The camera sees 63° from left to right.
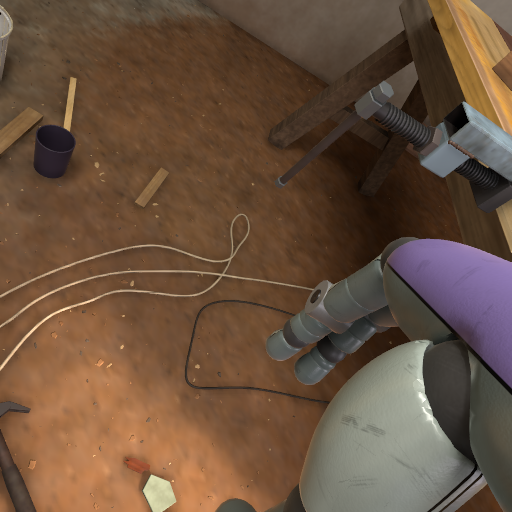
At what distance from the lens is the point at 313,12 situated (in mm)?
1990

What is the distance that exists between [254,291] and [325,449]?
1.186m

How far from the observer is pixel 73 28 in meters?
1.443

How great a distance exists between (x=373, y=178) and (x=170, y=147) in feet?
2.893

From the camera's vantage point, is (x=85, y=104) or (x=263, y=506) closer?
(x=263, y=506)

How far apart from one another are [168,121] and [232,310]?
72.6 cm

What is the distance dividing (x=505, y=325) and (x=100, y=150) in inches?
51.77

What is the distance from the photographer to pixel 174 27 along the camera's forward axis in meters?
1.773

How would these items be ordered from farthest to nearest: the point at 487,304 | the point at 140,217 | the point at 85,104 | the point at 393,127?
the point at 85,104 → the point at 140,217 → the point at 393,127 → the point at 487,304

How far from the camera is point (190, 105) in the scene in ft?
5.123

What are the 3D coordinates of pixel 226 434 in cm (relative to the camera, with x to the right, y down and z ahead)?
(-7.2, 43.3, 100.2)

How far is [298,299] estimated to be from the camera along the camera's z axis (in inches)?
53.03

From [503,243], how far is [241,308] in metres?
0.723

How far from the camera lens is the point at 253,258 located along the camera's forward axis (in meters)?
1.339

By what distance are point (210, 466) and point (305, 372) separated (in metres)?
0.878

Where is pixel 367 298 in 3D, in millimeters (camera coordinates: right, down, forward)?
(38, 14, 139)

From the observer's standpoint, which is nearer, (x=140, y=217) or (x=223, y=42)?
(x=140, y=217)

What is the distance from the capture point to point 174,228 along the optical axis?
1.234 m

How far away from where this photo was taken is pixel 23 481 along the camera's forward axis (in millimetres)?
743

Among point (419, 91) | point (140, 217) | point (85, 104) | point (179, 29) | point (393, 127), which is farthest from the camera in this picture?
point (179, 29)

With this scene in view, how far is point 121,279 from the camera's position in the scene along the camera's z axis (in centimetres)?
106.4

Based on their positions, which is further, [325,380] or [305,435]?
[325,380]

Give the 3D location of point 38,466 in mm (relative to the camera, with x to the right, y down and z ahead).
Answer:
(-413, 400, 785)
